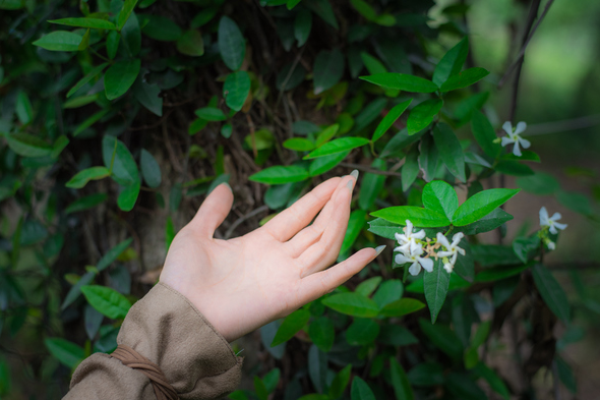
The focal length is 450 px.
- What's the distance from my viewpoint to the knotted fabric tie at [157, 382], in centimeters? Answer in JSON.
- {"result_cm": 36.7}
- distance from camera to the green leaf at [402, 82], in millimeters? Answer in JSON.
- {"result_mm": 373}
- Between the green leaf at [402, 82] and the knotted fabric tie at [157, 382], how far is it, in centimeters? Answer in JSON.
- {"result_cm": 31.9}
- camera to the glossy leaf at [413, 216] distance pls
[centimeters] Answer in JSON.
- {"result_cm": 35.0}
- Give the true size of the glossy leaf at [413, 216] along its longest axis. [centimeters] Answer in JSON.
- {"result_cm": 6.1}
